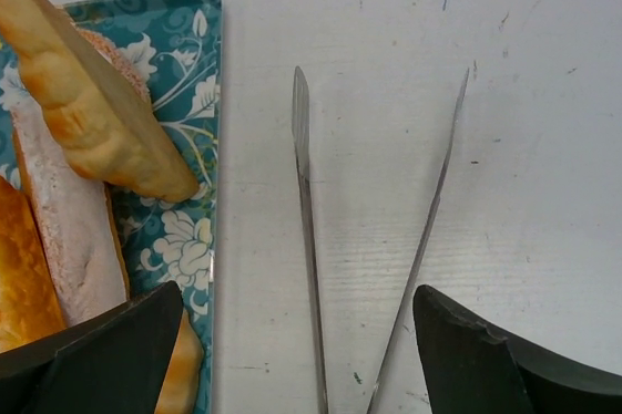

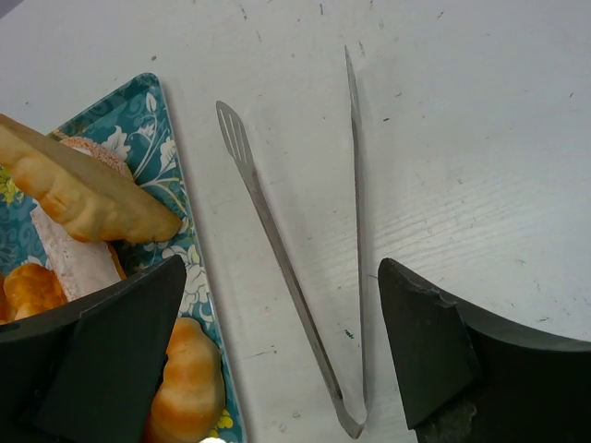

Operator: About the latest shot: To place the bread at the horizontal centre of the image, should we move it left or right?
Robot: right
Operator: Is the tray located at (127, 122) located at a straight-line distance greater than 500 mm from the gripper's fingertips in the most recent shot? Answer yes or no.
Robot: no
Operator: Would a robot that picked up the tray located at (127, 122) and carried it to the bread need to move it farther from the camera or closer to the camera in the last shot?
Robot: closer
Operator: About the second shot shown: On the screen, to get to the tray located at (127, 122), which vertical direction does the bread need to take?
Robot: up
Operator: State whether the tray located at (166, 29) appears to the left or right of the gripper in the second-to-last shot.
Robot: left
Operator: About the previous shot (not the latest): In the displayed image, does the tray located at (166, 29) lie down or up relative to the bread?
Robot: up
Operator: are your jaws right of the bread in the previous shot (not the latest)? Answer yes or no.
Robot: yes
